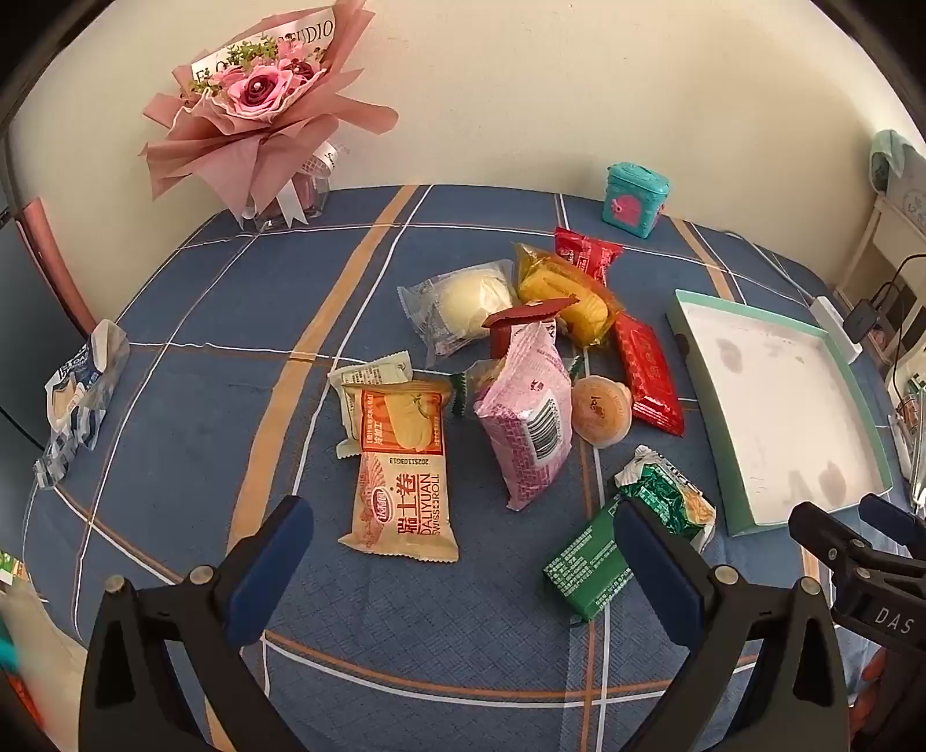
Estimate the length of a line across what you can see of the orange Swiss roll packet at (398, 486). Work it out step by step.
Real size ~ 9.8 cm
Opposite edges: (398, 384), (398, 556)
Apparent size = 556 - 384 = 172 px
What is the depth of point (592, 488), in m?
0.214
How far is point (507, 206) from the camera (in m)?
0.434
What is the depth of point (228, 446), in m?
0.228
